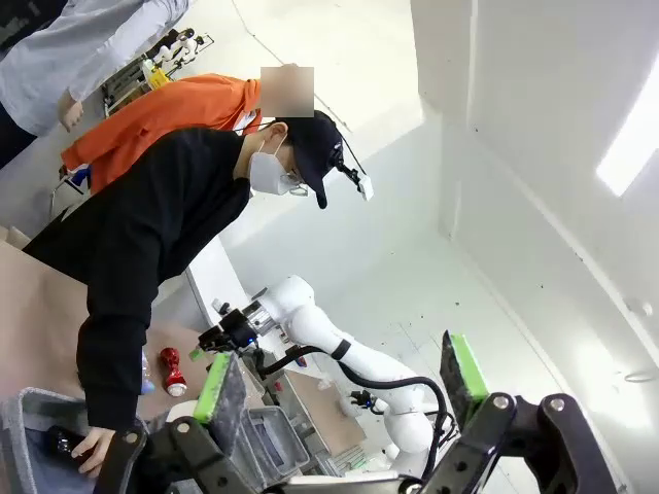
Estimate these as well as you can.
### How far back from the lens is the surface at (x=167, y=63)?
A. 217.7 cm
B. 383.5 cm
B. 383.5 cm

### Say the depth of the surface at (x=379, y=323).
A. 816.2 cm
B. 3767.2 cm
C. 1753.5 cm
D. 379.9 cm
D. 379.9 cm

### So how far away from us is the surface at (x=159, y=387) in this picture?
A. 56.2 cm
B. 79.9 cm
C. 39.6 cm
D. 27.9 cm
B. 79.9 cm

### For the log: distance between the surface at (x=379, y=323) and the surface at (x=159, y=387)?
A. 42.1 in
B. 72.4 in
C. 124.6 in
C. 124.6 in

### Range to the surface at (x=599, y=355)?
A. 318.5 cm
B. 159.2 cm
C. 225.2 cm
C. 225.2 cm

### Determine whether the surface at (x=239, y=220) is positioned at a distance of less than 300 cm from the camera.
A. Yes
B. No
A. Yes

